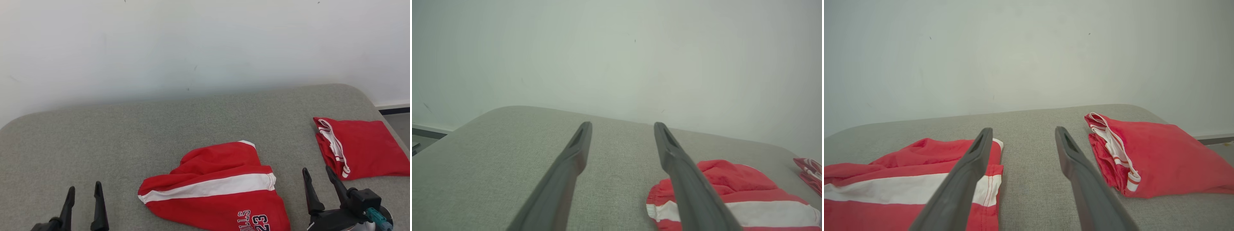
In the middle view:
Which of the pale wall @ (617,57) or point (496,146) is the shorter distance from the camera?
Point (496,146) is the nearer one.
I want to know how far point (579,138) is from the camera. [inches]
Roughly 3.7 inches.
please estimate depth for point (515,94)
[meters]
0.646 meters or so.
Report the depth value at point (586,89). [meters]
Depth: 0.645 meters.
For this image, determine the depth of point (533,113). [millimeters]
Somewhere near 451 millimeters.
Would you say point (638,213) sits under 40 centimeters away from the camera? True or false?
True.
